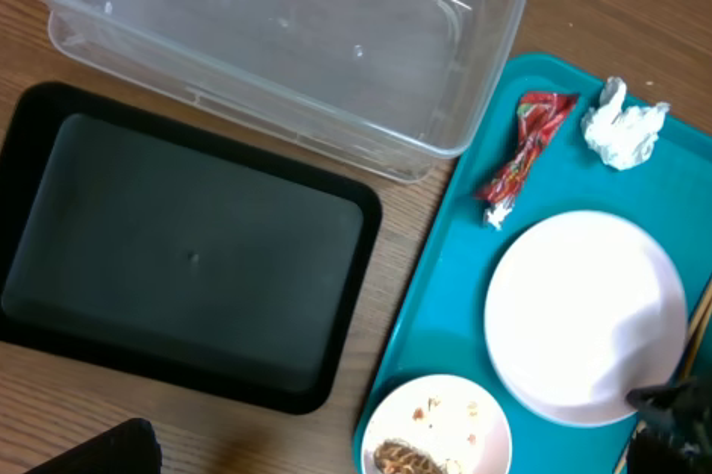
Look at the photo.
- sideways move to the plate near 583,303: 173 mm to the right
- the white tissue near 621,130 from gripper fingertips: 419 mm
- the bowl near 429,433 left-right relation to gripper: right
